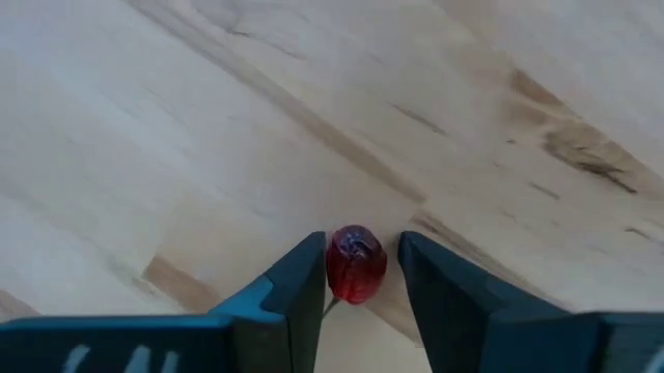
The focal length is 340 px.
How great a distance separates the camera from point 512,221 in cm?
10.3

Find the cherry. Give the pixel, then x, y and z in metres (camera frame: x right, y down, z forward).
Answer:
(356, 263), at (0.005, 0.021, 0.093)

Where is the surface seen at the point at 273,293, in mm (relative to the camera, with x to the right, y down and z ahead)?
(-12, 21, 66)

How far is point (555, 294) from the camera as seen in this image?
0.108 metres

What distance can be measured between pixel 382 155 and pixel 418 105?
0.018 m

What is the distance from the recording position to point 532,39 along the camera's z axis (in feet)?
0.296

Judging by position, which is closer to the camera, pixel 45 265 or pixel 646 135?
pixel 646 135

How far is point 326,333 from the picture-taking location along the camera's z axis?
117 millimetres

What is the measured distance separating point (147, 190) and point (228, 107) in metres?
0.039

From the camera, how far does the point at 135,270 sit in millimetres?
116

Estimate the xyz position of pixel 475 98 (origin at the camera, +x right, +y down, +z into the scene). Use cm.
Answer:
(3.9, -2.5, 9.5)

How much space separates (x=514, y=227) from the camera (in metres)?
0.103

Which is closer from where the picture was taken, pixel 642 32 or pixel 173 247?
pixel 642 32

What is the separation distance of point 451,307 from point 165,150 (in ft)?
0.303

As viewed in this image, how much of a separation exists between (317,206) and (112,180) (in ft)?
0.220

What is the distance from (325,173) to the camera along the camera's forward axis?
10.3cm

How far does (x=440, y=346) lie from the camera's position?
0.259 feet
